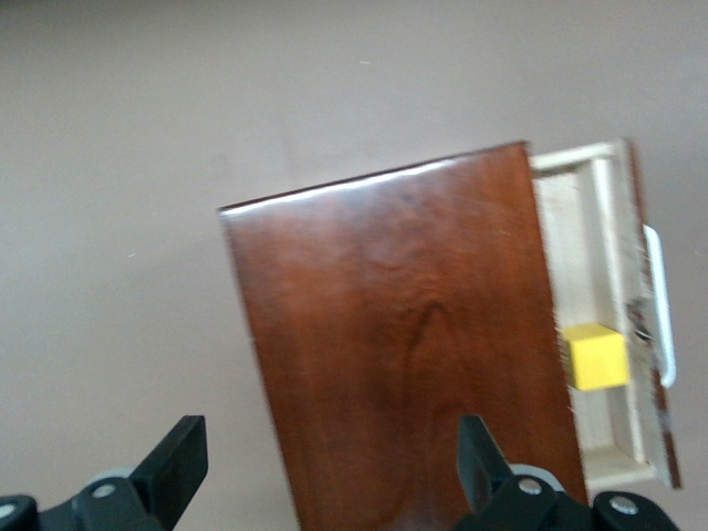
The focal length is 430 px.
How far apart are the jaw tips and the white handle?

14.3 in

